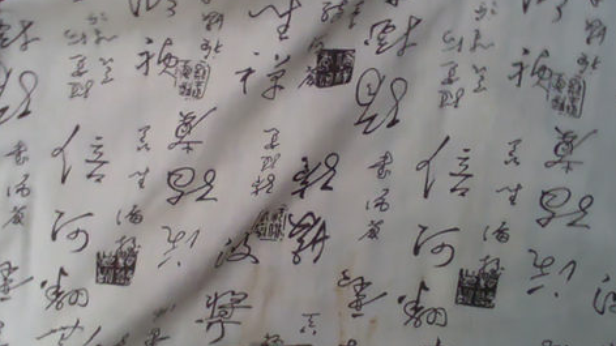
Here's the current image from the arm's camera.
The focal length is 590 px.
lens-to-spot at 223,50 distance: 45 centimeters
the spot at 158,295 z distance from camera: 46 centimeters
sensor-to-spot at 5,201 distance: 46 centimeters
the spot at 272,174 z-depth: 46 centimeters
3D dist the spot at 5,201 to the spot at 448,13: 38 centimeters
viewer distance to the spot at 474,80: 46 centimeters
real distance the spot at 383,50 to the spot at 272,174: 13 centimeters
